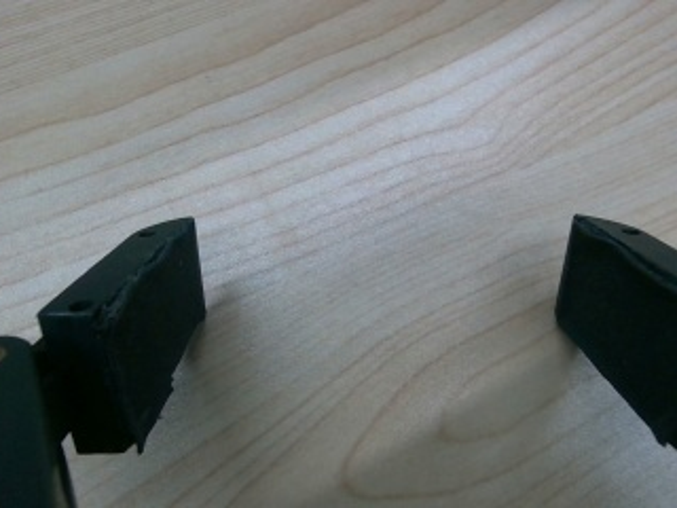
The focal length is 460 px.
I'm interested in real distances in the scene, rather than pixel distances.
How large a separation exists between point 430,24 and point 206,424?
0.414 feet

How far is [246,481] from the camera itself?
3.63 inches

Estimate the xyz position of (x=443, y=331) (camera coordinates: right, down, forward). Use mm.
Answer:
(23, 17, 102)

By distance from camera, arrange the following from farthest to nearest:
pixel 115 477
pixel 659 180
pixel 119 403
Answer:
pixel 659 180, pixel 115 477, pixel 119 403

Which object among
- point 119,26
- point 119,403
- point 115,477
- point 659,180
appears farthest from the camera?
point 119,26

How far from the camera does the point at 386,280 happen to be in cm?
10.7

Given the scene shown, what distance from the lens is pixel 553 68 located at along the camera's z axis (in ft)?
0.428

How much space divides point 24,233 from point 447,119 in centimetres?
11.2

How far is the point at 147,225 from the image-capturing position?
0.115 m

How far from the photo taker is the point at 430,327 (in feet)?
0.337

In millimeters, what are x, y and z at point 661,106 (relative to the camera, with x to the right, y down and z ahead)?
(89, -41, 124)

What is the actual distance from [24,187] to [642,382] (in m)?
0.143

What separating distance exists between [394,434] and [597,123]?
0.098 meters

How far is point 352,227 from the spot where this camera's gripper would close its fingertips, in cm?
1.3

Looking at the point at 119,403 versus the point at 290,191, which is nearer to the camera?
the point at 119,403

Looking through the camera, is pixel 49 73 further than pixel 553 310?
Yes

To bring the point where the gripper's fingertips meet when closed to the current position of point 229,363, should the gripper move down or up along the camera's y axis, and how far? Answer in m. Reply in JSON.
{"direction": "down", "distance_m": 0.022}

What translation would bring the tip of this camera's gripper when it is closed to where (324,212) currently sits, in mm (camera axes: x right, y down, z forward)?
(-16, -12, 3)

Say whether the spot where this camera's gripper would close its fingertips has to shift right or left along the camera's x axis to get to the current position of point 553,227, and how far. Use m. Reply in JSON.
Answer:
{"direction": "right", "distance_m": 0.040}

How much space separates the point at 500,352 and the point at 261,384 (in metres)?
0.053

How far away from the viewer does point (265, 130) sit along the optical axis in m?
0.124

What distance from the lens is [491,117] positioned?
0.407 ft

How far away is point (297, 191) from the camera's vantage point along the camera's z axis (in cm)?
11.7

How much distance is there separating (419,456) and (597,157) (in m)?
0.088

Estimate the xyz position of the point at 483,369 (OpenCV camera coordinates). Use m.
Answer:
(0.031, 0.025, 0.099)

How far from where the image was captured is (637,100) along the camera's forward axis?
0.125 m

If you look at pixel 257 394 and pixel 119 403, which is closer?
pixel 119 403
